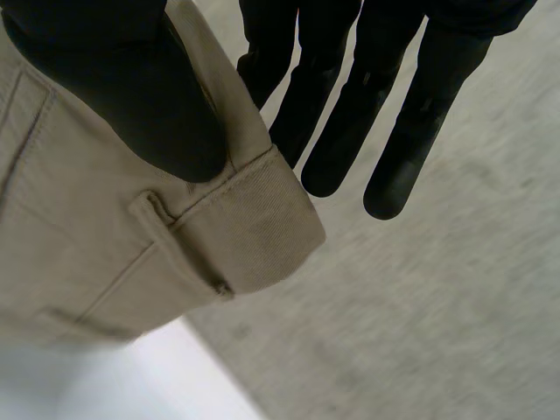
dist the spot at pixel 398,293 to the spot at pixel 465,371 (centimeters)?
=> approximately 15.4 cm
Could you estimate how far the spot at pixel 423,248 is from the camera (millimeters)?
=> approximately 581 mm
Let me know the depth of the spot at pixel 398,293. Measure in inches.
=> approximately 22.8 in
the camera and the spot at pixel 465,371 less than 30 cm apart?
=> no
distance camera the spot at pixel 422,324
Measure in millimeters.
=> approximately 567 mm
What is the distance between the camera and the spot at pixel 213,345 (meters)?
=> approximately 0.642 m
